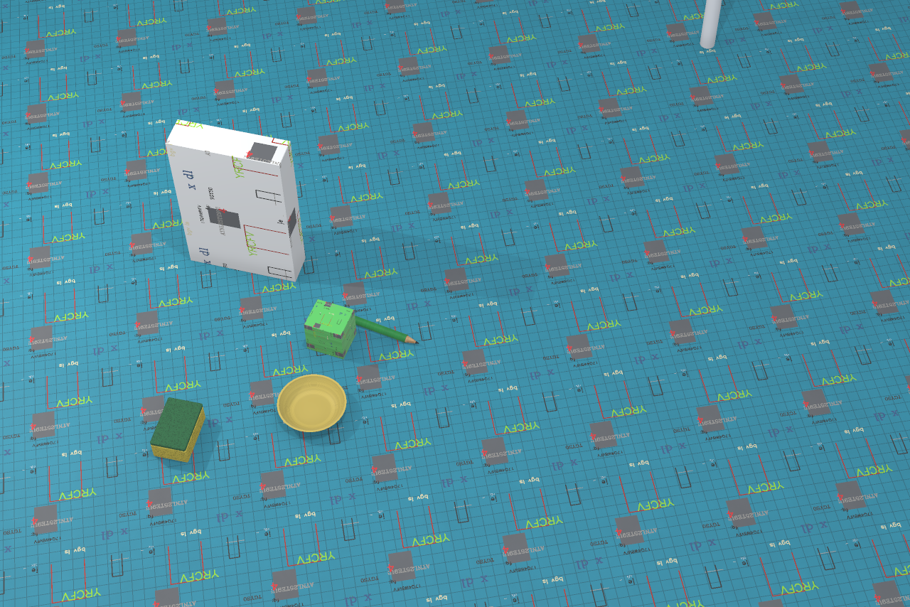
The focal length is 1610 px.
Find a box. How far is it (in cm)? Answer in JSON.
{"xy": [330, 329], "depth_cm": 258.5}
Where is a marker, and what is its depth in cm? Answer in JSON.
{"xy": [384, 330], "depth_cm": 264.9}
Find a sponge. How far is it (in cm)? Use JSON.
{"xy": [178, 429], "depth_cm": 250.3}
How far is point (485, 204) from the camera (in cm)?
283.2
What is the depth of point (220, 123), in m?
2.96
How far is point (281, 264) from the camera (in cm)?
270.0
